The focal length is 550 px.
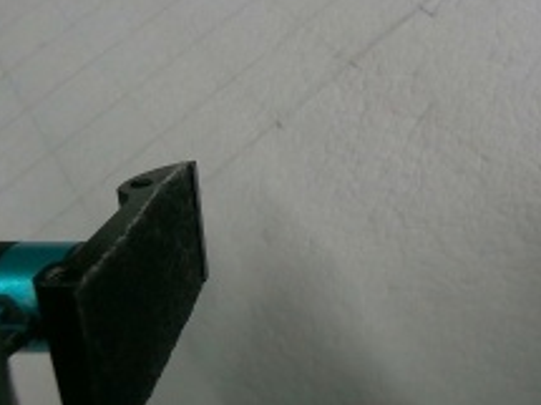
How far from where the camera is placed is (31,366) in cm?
11.6

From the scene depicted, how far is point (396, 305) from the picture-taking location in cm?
10.4

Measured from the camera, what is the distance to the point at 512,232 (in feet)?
0.333

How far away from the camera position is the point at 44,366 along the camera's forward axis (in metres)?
0.115

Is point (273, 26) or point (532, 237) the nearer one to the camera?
point (532, 237)

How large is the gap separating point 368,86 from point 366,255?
0.042 m

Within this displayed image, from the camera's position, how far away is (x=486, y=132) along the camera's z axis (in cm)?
11.2

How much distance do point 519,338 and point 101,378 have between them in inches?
2.69

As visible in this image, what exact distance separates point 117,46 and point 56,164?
39mm

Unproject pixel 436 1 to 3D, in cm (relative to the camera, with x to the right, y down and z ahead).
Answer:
(4.2, -5.1, 13.2)

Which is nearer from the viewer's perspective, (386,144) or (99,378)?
(99,378)

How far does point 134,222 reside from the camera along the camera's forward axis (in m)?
0.078

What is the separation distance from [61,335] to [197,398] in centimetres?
5.0

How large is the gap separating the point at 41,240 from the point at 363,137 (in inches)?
3.18

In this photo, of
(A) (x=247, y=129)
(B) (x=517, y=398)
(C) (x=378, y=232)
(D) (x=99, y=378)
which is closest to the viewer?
(D) (x=99, y=378)

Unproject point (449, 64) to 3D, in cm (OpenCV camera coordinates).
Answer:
(4.2, -3.3, 12.3)

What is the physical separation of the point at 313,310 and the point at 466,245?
33 mm

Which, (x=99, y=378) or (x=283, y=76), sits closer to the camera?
(x=99, y=378)

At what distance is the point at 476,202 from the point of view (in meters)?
0.107

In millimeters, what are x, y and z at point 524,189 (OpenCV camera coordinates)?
(51, -2, 104)

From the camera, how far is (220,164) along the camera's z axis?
132 mm

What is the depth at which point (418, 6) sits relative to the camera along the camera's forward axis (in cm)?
13.3

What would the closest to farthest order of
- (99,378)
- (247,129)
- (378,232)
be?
(99,378)
(378,232)
(247,129)
